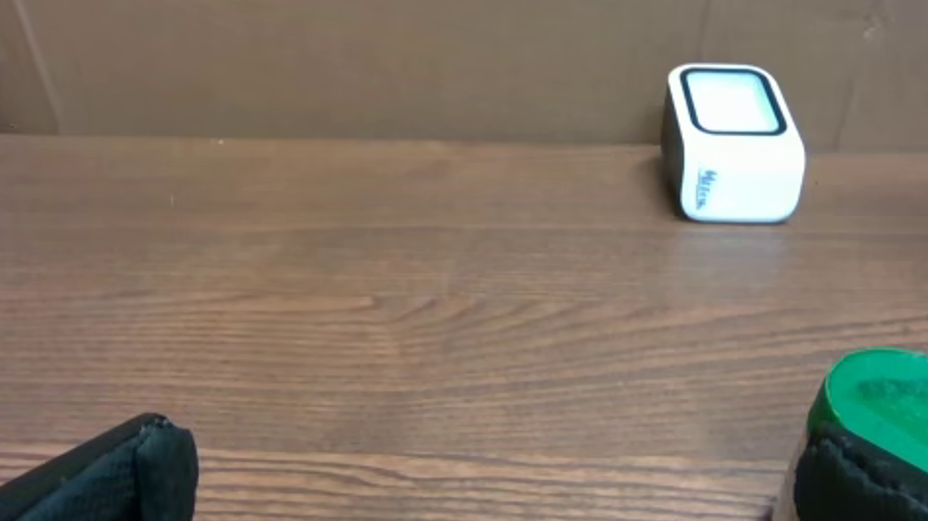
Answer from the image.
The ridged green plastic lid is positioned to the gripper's right.
